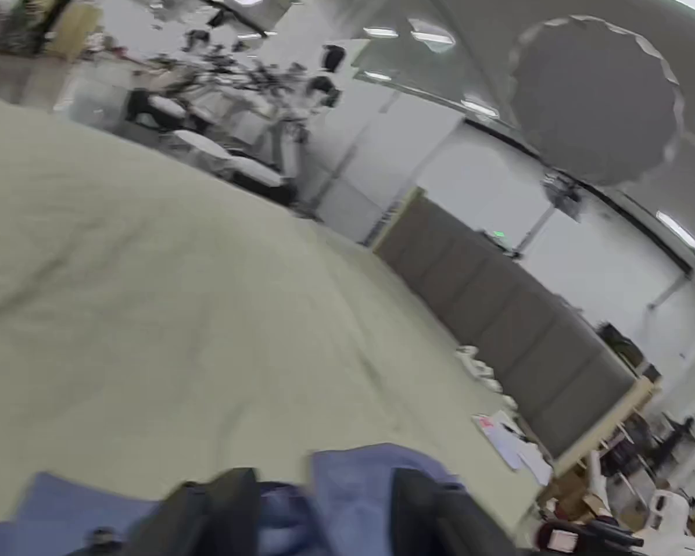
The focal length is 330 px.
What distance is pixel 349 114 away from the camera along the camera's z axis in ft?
12.632

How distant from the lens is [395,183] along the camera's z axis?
3.058 metres

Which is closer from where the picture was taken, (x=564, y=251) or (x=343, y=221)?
(x=343, y=221)

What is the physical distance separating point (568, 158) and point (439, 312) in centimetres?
97.9

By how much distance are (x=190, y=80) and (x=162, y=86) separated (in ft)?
1.012

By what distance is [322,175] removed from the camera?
3.861 m

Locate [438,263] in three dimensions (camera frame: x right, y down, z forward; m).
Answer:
(0.354, -0.062, 1.264)

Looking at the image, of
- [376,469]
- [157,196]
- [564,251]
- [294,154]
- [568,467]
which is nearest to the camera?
[376,469]

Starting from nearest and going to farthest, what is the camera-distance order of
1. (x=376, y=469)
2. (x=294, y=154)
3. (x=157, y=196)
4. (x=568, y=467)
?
1. (x=376, y=469)
2. (x=157, y=196)
3. (x=568, y=467)
4. (x=294, y=154)

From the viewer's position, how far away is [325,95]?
2.350m

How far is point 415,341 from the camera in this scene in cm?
85.3

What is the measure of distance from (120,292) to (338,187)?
3.460 meters

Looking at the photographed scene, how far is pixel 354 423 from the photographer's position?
0.384 metres

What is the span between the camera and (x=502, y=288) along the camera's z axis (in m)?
1.063

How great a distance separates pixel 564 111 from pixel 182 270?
1640mm

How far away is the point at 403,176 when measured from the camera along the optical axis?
3005mm

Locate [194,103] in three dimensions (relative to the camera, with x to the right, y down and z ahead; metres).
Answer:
(-2.224, -2.727, 4.253)

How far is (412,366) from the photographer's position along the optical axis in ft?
2.246

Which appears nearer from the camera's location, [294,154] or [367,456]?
[367,456]

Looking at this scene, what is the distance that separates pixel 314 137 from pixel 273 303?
4192 millimetres

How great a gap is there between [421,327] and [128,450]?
931 mm

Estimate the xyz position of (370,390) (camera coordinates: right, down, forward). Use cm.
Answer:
(3.6, 17.0, 48.2)
